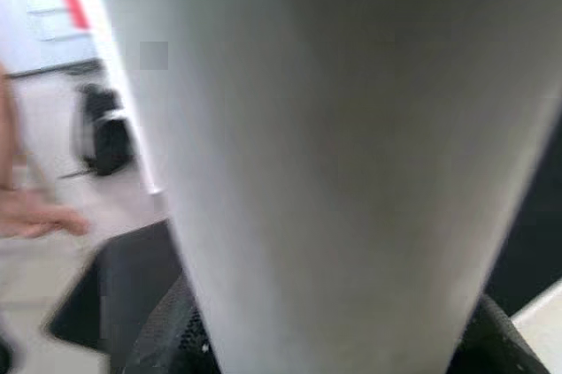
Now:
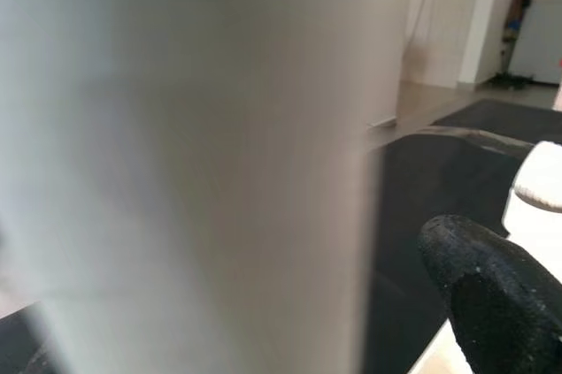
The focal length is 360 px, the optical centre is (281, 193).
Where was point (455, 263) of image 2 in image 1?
on the gripper
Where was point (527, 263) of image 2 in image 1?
on the gripper
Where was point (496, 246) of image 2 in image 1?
on the gripper
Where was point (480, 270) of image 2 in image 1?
on the gripper
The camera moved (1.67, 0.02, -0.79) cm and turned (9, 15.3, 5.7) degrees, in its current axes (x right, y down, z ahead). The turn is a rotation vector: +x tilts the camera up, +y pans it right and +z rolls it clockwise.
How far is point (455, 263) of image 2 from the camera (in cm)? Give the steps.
Match in image 1: it moves with the camera, so can't triangulate
Depth ≈ 7.5 cm
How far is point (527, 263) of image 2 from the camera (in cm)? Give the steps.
Match in image 1: it moves with the camera, so can't triangulate
Depth ≈ 6.8 cm
